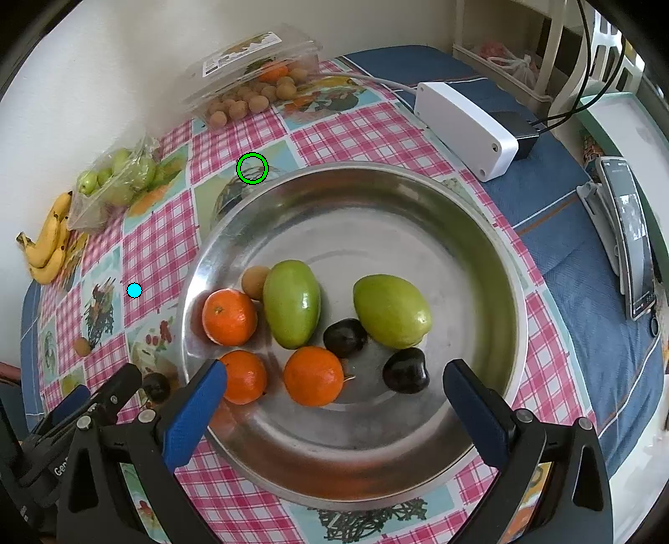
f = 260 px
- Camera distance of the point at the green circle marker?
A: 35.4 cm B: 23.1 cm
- B: 23.1 cm
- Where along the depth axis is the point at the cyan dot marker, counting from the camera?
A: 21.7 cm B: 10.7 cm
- A: 21.7 cm
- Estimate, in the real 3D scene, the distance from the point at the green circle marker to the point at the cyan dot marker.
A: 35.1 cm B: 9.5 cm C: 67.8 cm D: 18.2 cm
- D: 18.2 cm
